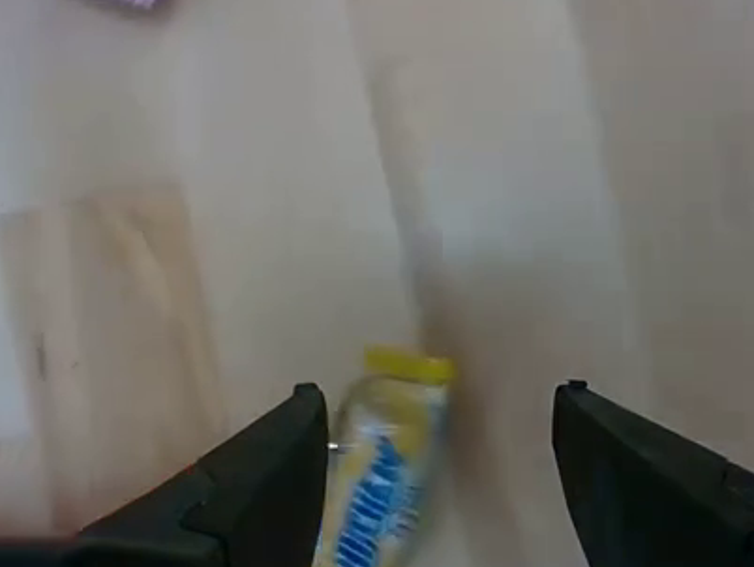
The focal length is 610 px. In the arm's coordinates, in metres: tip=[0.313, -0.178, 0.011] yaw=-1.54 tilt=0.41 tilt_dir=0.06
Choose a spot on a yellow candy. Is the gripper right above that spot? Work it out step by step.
Yellow candy: pixel (374, 505)
Where the gripper would land: (440, 404)
Offset right in the image ≈ -0.013 m
Offset up in the image ≈ -0.020 m
Image right, in the arm's axes = (cos(yaw), sin(yaw)) = (cos(-1.54), sin(-1.54)) = (0.031, -1.000)
Image up, in the arm's axes = (-sin(yaw), cos(yaw)) = (1.000, 0.031)
Move = offset right · image right + offset up · image up = -0.013 · (0.031, -1.000) + (-0.020) · (1.000, 0.031) = (-0.020, 0.012) m
Goal = tip + move = (0.313, -0.178) + (-0.020, 0.012) = (0.293, -0.166) m
Distance to move = √((-0.020)² + 0.012²) = 0.023 m
Lined up (within 0.02 m)? 0.023 ≥ 0.02, so no
